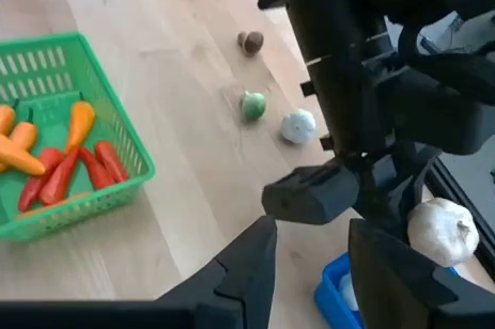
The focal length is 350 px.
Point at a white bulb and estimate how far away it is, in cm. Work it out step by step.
Position in the image: (298, 125)
Endpoints: (293, 142), (304, 110)
Size in the image = √((304 − 293)² + (142 − 110)²) = 34 px
Physical size ≈ 3.6 cm
Depth = focal length × physical size / size in the image = 350 × 3.6 / 34 = 37.1 cm
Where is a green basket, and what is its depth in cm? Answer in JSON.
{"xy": [37, 71], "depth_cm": 28.8}
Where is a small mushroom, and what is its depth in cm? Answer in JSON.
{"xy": [251, 40], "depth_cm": 41.0}
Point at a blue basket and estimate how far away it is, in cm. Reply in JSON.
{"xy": [343, 318], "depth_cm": 26.5}
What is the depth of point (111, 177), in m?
0.282
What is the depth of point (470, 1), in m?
0.165
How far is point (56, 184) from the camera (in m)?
0.263
